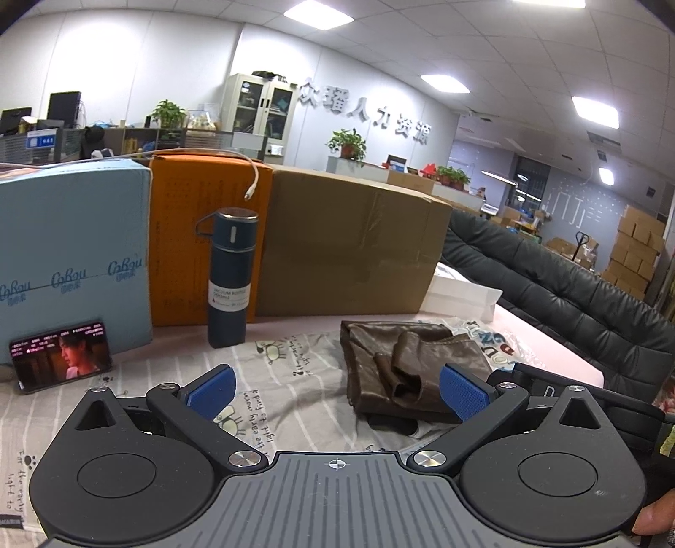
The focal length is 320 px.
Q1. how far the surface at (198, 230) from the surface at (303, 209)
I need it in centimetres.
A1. 18.1 centimetres.

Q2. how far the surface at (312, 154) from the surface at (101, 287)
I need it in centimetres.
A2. 408.7 centimetres.

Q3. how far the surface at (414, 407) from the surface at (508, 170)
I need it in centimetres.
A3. 765.9 centimetres.

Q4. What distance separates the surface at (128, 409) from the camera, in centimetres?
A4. 7.7 centimetres.

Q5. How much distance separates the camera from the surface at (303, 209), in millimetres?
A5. 528 millimetres.

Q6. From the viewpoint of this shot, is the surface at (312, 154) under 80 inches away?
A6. Nope.

